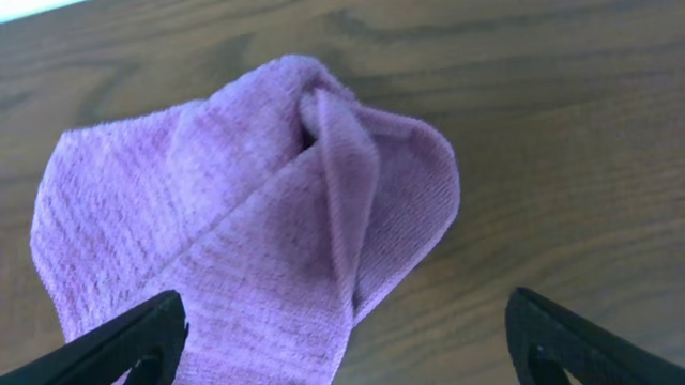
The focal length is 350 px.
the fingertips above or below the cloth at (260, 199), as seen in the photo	below
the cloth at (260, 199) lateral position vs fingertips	33 mm left
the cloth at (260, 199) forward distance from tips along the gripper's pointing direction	57 mm
